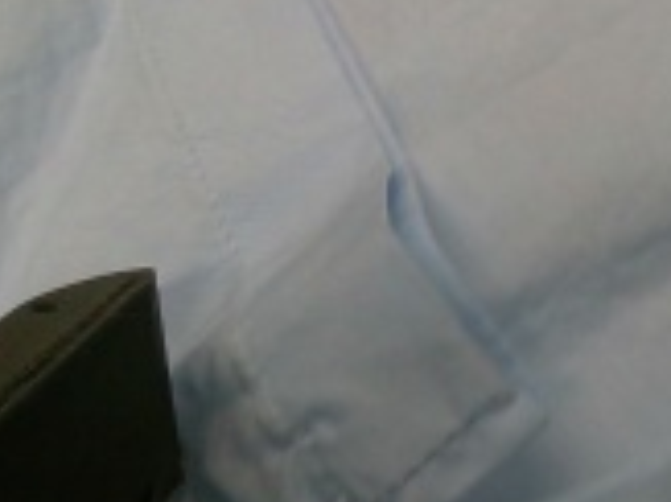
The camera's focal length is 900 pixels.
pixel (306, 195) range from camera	15.2 cm
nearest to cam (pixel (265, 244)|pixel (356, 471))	Pixel (356, 471)
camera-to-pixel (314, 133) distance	16.2 cm
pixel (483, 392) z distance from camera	11.8 cm
